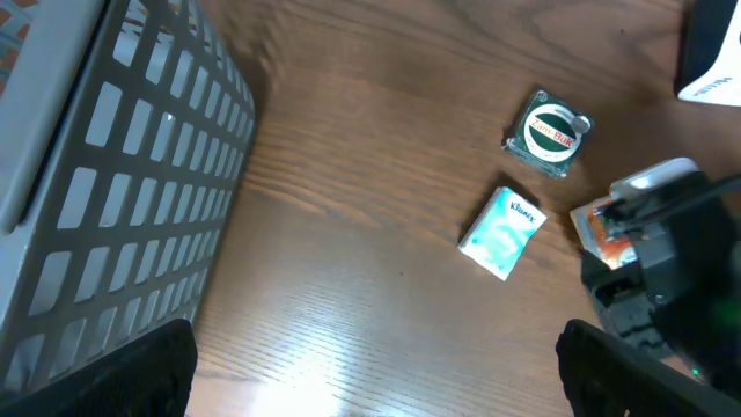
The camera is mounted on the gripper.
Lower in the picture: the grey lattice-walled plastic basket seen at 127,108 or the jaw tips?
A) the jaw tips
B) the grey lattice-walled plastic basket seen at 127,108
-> A) the jaw tips
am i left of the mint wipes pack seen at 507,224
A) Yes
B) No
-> A) Yes
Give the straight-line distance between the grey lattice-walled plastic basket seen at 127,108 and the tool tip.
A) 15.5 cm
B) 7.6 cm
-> A) 15.5 cm
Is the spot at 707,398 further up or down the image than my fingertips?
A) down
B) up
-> A) down
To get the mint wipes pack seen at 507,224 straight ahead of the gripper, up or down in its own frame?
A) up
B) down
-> B) down
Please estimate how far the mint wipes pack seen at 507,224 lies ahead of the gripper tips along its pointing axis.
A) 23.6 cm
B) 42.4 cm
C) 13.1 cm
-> A) 23.6 cm
